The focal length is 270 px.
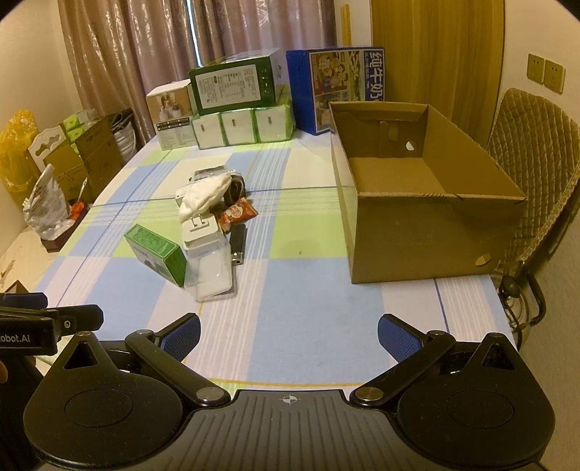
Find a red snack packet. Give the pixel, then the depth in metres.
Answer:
[237, 214], 0.436 metres

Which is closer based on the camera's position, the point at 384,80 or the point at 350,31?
the point at 384,80

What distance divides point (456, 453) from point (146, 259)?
414mm

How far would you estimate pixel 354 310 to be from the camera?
306mm

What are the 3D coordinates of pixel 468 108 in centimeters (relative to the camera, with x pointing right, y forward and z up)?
(64.8, 72.3, 51.5)

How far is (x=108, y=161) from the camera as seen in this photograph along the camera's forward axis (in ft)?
4.05

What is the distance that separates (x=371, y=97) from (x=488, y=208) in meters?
0.59

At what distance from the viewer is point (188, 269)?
0.38 metres

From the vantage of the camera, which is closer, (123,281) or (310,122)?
(123,281)

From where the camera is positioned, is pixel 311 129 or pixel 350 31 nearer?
pixel 311 129

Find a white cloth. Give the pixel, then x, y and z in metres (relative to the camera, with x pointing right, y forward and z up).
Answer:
(206, 198), at (-0.127, 0.402, 0.083)

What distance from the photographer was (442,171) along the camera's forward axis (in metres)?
0.45

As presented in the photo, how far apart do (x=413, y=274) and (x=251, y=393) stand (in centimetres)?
30.4

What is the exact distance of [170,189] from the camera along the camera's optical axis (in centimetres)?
55.5

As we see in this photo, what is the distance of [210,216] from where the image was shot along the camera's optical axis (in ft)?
1.38

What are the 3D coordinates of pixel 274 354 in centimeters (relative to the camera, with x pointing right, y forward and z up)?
(-1.6, 28.0, -11.1)

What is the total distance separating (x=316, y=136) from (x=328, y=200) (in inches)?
11.06

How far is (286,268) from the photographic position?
36.5cm

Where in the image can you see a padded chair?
(532, 163)

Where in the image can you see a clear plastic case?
(210, 270)

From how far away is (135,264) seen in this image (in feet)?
1.31

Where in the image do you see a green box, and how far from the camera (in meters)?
(157, 254), 0.325 meters

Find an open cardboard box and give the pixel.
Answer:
(416, 192)
